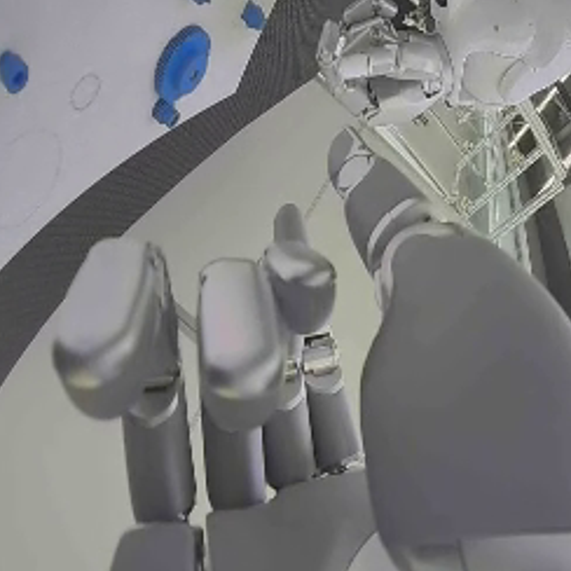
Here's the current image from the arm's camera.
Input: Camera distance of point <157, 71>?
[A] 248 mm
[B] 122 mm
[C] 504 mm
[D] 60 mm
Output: A
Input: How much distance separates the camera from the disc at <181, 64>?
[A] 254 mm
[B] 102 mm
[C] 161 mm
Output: A
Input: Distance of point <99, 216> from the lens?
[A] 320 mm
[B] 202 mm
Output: A
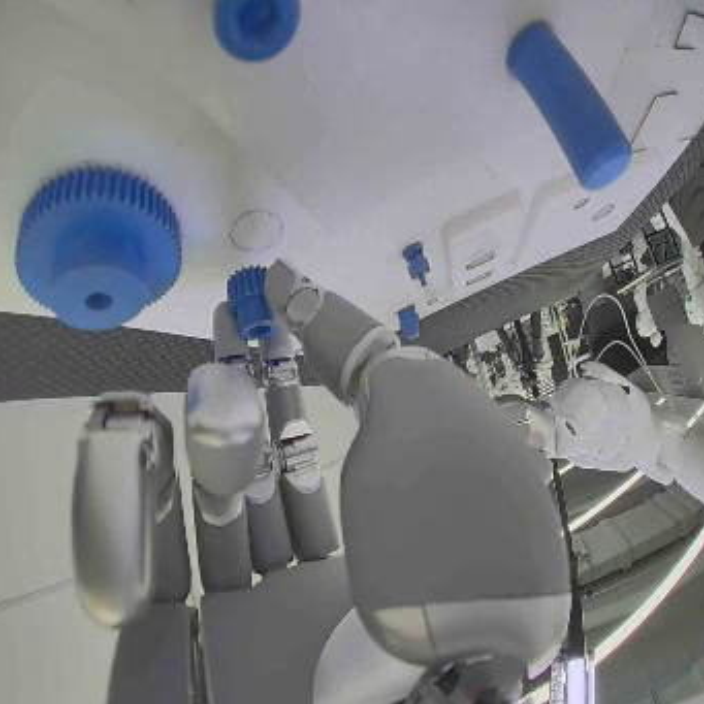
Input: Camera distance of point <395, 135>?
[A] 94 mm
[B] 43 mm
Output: A
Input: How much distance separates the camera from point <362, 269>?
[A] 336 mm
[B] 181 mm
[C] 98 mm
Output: B
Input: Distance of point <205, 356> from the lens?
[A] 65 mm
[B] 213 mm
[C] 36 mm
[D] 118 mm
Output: B
